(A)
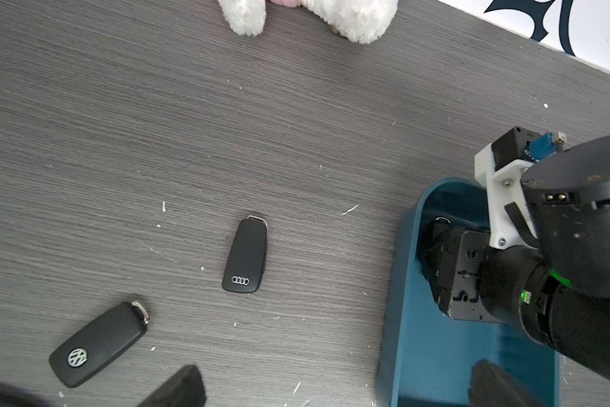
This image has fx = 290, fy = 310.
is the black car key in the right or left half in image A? left
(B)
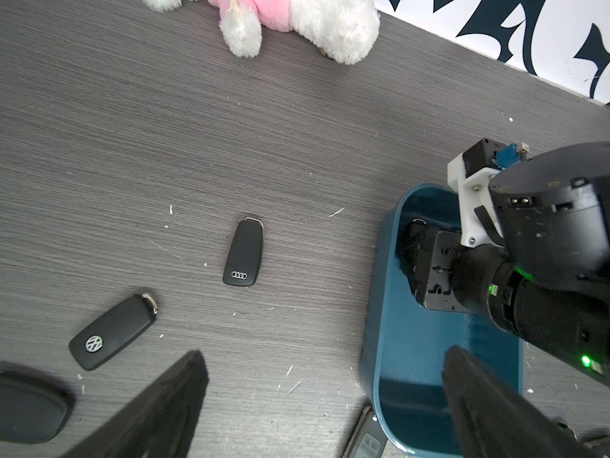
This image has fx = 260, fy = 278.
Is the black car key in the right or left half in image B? left
